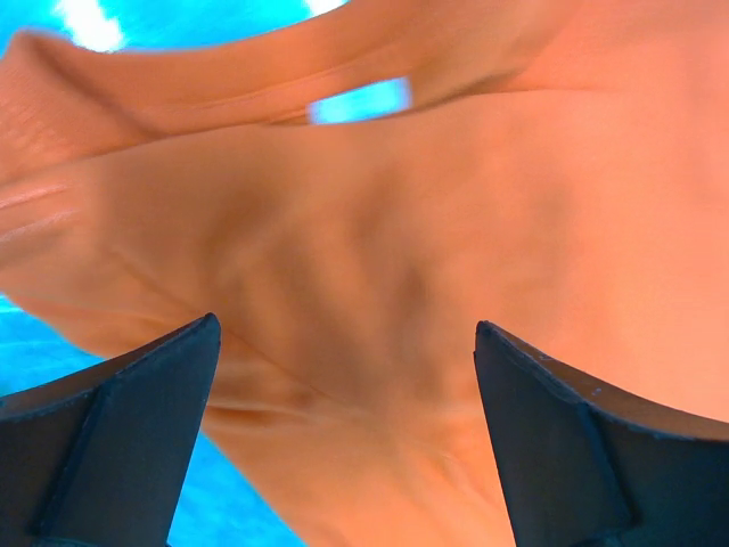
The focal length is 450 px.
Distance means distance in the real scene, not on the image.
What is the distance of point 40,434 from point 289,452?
16.9cm

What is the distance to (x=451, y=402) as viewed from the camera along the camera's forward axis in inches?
9.12

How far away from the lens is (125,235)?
0.528 ft

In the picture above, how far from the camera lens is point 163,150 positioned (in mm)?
151

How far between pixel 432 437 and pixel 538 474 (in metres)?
0.151

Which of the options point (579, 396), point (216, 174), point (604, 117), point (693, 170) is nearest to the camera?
point (579, 396)

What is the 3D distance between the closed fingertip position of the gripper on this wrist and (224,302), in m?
0.059

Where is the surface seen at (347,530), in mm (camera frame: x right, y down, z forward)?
(-9, 148, 259)

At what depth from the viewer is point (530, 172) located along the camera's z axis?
18.5 cm

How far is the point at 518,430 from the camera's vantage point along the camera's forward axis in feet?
0.349

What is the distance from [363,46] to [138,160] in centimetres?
8.6

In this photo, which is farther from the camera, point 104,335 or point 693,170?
point 693,170

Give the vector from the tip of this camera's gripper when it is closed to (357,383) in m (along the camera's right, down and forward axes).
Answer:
(0.003, 0.033, 0.064)

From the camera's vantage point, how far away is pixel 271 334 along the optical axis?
7.55 inches

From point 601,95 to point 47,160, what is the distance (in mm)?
205

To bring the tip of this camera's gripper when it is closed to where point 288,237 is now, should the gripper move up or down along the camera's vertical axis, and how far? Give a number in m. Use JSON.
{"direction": "up", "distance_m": 0.033}

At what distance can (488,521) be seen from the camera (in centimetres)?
28.3

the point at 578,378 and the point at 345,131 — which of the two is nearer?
the point at 578,378

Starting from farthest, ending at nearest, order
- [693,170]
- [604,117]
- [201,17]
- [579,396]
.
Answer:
[693,170] → [604,117] → [201,17] → [579,396]

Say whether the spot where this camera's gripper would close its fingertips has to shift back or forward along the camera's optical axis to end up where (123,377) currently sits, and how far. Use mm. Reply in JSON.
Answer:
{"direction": "back", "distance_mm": 57}

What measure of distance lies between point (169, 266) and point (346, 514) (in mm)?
175

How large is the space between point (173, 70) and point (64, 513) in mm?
126

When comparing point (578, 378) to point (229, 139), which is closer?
point (578, 378)

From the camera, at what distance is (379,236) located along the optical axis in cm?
18.3

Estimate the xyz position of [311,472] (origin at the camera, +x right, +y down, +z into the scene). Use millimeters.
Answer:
(-27, 102, 232)

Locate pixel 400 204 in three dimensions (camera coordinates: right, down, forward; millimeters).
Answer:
(15, -29, 179)

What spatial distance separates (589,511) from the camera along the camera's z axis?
73 millimetres
